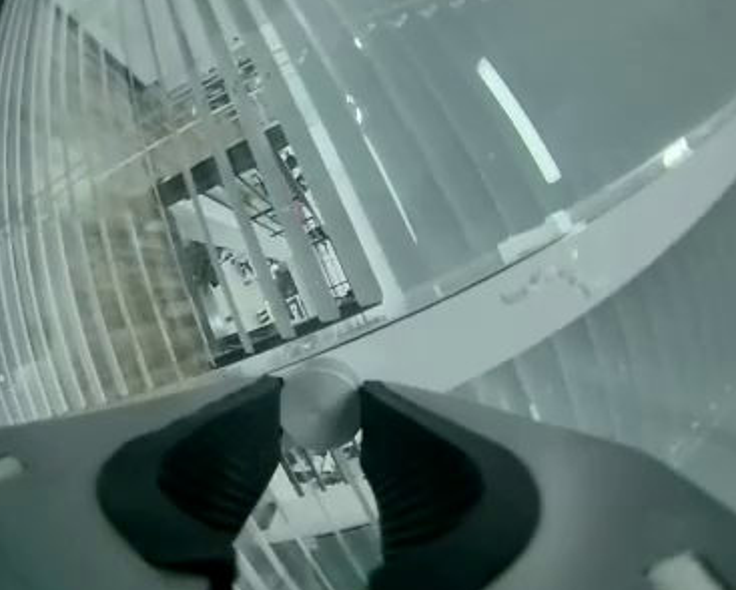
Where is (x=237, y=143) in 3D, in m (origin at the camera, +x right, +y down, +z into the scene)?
(-0.070, -0.080, 0.139)

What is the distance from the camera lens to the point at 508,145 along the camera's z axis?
142mm

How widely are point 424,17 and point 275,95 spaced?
4.20 inches

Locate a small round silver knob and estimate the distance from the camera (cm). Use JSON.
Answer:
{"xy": [323, 402], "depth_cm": 11.0}

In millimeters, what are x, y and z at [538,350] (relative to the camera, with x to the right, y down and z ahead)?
(85, 30, 148)

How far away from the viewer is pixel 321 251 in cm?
14.2

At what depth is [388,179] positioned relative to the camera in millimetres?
141

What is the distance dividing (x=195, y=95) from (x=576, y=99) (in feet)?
0.765

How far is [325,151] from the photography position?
140 millimetres

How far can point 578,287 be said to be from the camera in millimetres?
129

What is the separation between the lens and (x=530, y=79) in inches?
5.55

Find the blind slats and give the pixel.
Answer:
[131, 201]

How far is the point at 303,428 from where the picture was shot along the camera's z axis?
11.0cm

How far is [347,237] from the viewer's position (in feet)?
0.466

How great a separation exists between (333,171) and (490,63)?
0.115 meters

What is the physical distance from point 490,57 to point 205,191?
183 mm
